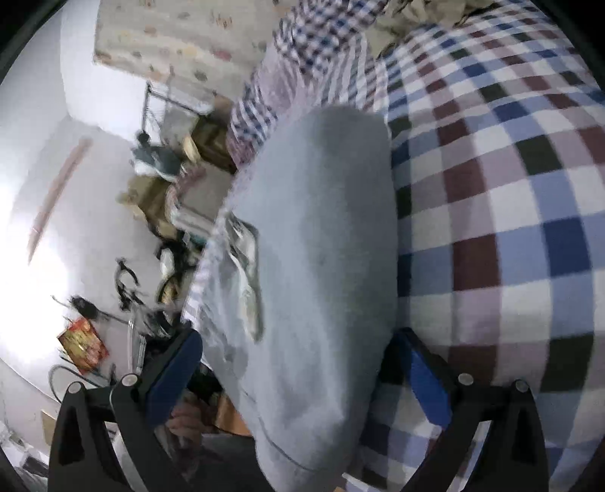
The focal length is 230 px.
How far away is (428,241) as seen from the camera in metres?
0.110

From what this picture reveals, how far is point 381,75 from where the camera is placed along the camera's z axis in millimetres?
247

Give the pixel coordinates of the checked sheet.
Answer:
(511, 197)

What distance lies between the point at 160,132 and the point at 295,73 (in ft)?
4.691

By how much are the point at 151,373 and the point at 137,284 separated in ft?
4.818

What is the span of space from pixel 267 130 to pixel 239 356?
0.909 metres

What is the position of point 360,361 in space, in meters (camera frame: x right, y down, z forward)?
(0.028, 0.045, 0.097)

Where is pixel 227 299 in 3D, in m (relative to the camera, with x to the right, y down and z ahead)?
(-0.085, 0.045, 0.269)

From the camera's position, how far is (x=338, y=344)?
9.9 centimetres

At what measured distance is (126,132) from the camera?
5.290 ft

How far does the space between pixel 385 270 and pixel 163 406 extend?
4.44 inches

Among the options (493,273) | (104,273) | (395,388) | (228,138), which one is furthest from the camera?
(104,273)

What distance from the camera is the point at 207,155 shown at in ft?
4.522

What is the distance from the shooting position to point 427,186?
0.120 m

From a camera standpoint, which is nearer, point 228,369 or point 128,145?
point 228,369

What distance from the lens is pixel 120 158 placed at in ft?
5.486

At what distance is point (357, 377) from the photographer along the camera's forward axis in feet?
0.311

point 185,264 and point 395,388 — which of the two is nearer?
point 395,388
